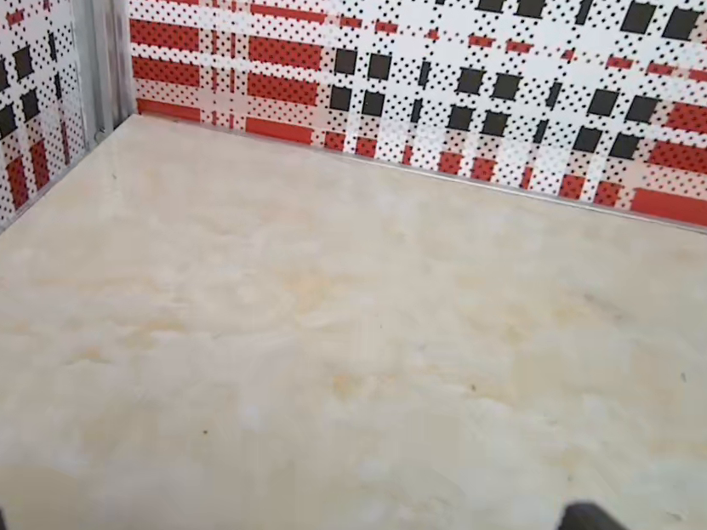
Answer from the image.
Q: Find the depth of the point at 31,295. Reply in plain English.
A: It's about 332 millimeters away.
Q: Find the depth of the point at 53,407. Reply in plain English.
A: It's about 280 millimeters away.
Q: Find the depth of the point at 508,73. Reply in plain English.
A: It's about 501 millimeters away.
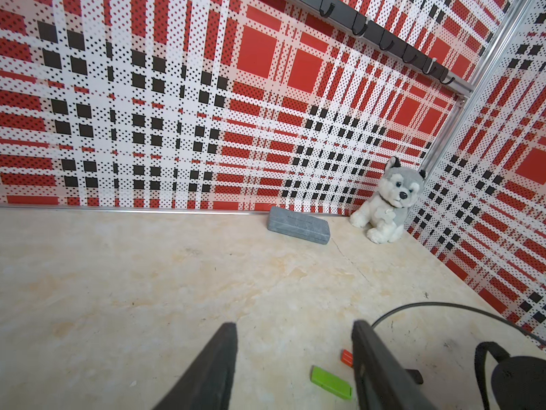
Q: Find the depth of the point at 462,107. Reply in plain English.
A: It's about 687 millimeters away.
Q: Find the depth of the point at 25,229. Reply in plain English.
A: It's about 412 millimeters away.
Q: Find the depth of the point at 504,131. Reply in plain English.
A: It's about 608 millimeters away.
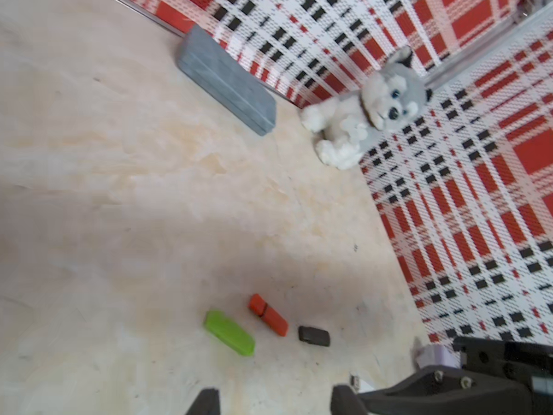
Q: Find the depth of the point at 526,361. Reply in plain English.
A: It's about 169 millimeters away.
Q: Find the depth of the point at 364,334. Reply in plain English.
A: It's about 486 millimeters away.
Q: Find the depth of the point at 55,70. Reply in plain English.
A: It's about 289 millimeters away.
